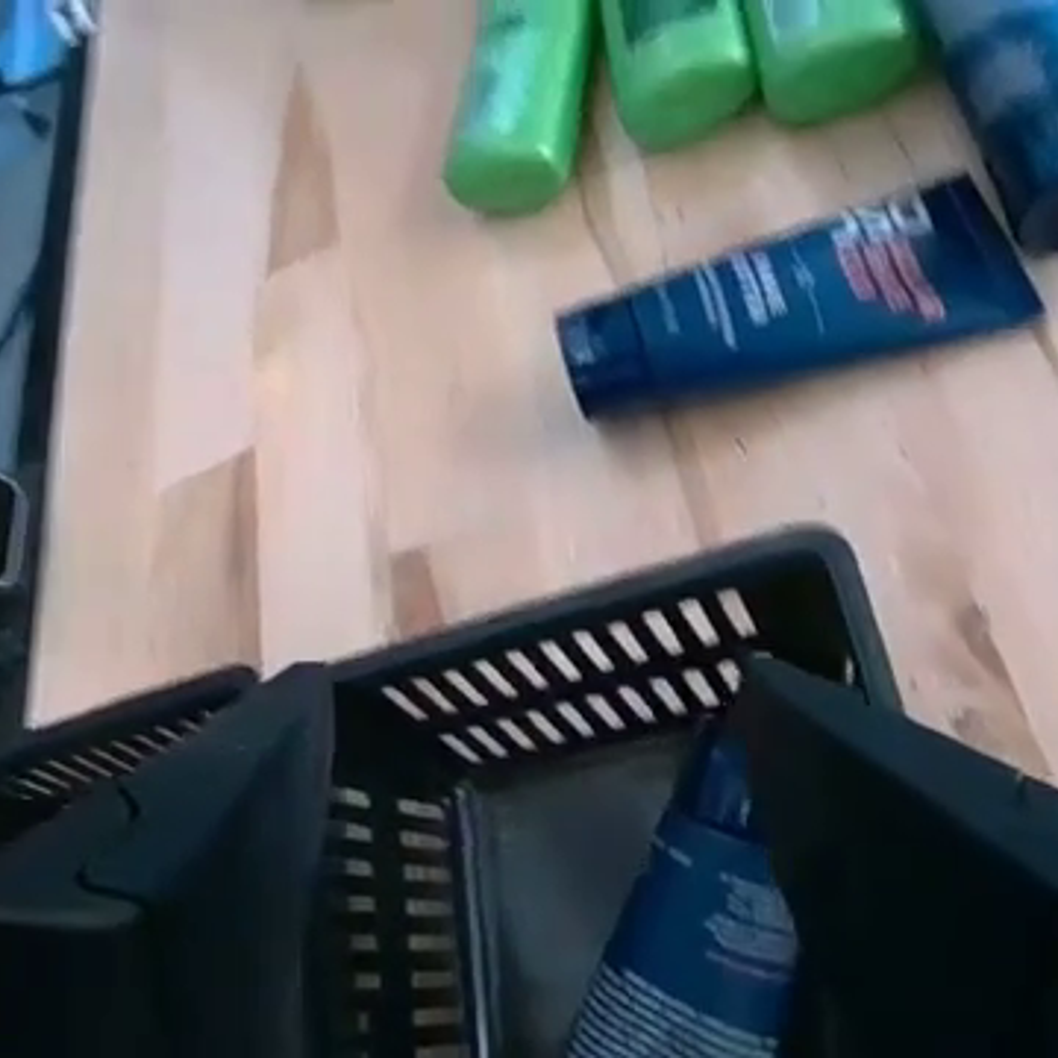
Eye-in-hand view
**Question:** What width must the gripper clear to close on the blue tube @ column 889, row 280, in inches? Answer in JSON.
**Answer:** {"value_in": 1.3}

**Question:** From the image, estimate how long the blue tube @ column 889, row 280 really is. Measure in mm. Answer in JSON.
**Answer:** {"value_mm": 101}

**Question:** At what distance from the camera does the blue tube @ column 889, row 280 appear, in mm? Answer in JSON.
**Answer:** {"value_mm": 212}

